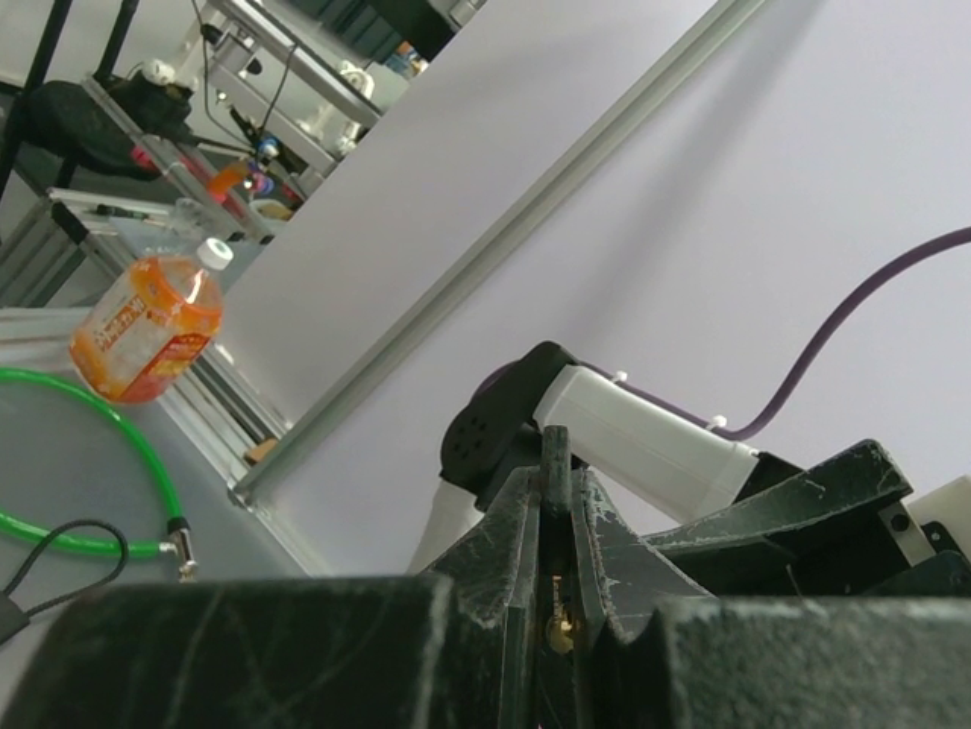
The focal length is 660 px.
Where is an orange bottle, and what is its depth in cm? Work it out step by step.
Location: (150, 325)
Endpoints: (92, 389), (225, 243)
Size in the image = sqrt((225 - 92)**2 + (389 - 243)**2) = 197 px
True size ~ 20.4 cm
Depth = focal length * true size / size in the image = 660 * 20.4 / 197 = 68.3 cm
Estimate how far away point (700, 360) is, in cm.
68.7
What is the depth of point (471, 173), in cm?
83.3
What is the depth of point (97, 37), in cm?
206.4
